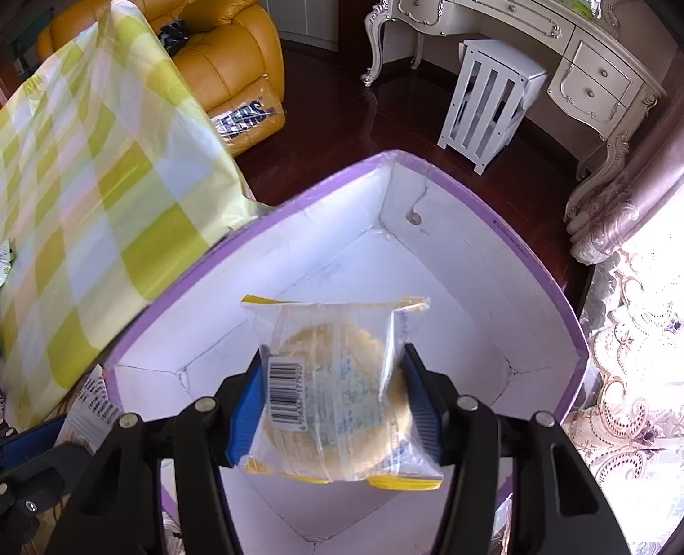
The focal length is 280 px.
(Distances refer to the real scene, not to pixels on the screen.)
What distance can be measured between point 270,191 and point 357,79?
933 mm

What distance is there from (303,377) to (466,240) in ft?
0.632

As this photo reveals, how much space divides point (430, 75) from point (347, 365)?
1.809 metres

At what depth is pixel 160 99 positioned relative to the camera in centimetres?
14.7

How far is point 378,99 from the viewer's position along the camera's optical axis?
116.3 centimetres

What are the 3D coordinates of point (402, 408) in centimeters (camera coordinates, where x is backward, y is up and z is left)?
(-9.9, -5.1, -2.4)

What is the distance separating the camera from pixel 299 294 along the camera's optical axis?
284 millimetres

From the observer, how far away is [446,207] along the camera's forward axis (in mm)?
223

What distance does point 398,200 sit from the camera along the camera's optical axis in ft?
0.851

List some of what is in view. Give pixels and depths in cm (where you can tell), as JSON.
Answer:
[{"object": "clear-wrapped round cake", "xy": [339, 382]}, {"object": "yellow armchair", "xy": [231, 63], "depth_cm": 64.4}]

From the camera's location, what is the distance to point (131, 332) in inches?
5.96

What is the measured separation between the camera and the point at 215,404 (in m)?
0.072

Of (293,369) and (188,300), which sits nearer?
(293,369)

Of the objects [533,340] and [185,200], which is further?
[533,340]

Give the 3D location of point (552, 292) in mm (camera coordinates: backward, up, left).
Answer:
(-170, -11, -164)

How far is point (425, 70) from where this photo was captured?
128.2 centimetres

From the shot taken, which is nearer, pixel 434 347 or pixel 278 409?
pixel 278 409

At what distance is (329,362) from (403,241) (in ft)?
0.745
